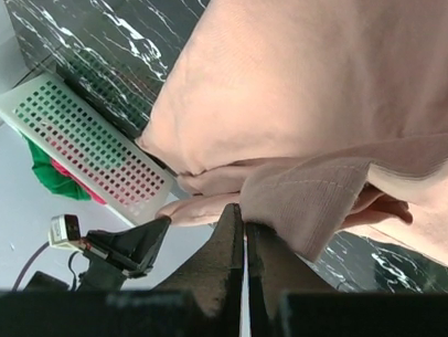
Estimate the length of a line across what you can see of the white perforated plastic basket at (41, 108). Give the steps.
True span ≈ 9.6 cm
Opposite edges: (64, 166), (103, 119)
Span in pixels = √((103 - 64)² + (166 - 119)²) = 61 px
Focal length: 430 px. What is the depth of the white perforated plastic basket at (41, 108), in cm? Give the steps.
Depth = focal length · true span / span in pixels = 430 · 9.6 / 61 = 67.7 cm
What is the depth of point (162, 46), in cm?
36.7
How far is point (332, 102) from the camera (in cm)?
25.9
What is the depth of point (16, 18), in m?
0.593
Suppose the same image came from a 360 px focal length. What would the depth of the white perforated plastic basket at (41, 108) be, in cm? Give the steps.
Depth = focal length · true span / span in pixels = 360 · 9.6 / 61 = 56.7 cm
